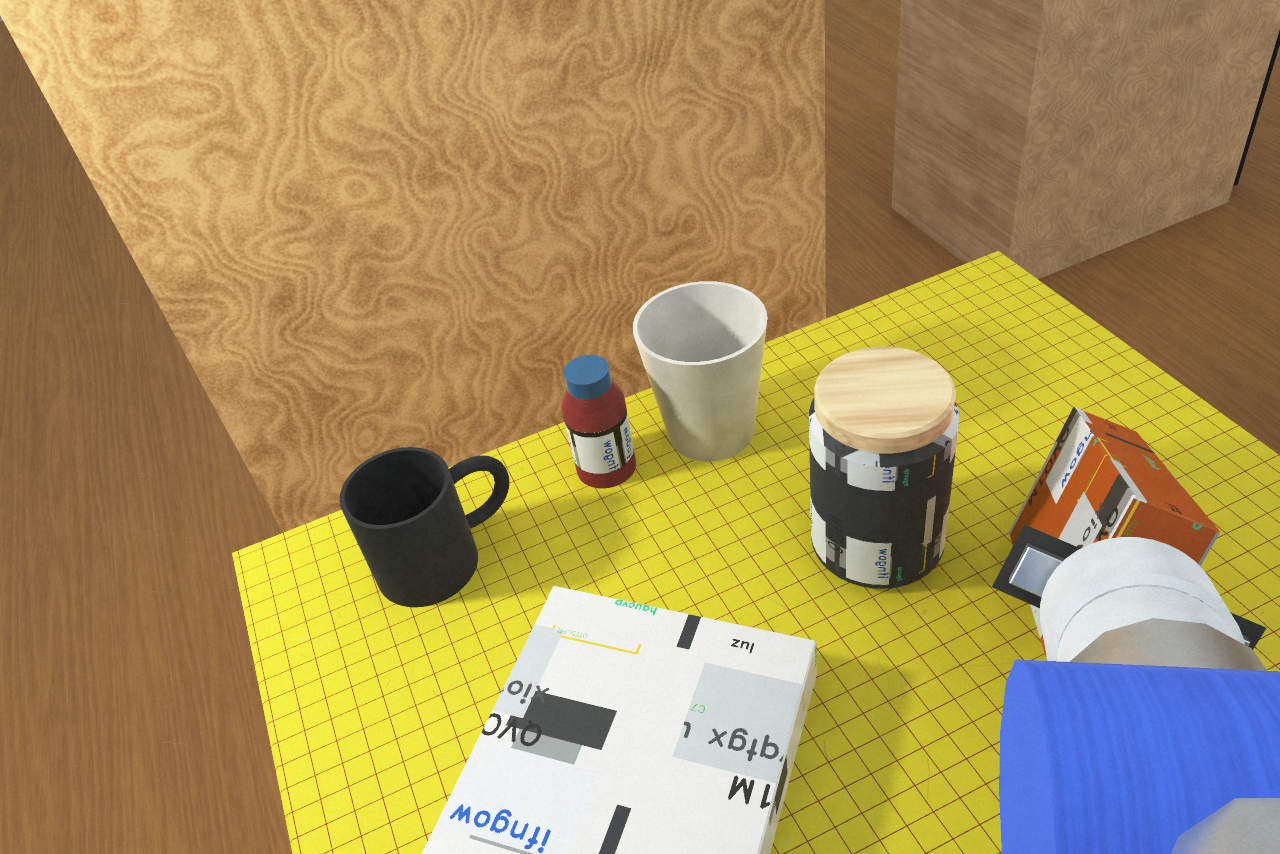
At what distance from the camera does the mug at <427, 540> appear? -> It's roughly 63.7 centimeters from the lens.
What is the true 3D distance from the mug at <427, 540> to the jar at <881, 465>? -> I'd say 27.4 centimeters.
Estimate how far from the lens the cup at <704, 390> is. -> Looks like 67.7 centimeters.
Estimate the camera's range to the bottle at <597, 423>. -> About 68.7 centimeters.
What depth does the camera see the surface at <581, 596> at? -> The camera is 62.1 centimeters from the surface at <581, 596>.
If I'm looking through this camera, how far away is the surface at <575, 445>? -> It's roughly 70.9 centimeters from the lens.
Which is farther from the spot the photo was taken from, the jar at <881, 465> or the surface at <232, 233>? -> I think the surface at <232, 233>.
